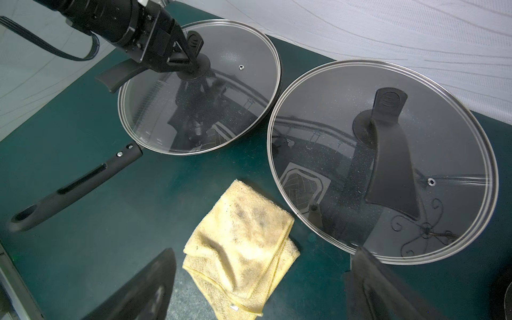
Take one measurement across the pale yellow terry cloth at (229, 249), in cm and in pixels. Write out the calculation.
True span ≈ 16.1 cm
Opposite edges: (196, 227), (278, 283)
Span in the image = √((278 − 196)² + (283 − 227)²) = 99 px
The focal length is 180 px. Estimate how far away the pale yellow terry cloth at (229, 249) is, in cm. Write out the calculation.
Depth = focal length × true span / span in the image = 180 × 16.1 / 99 = 29.3 cm
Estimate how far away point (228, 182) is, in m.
0.36
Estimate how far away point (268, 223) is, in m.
0.31
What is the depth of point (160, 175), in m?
0.38
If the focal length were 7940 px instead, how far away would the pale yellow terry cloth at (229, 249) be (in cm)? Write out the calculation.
Depth = focal length × true span / span in the image = 7940 × 16.1 / 99 = 1291.3 cm
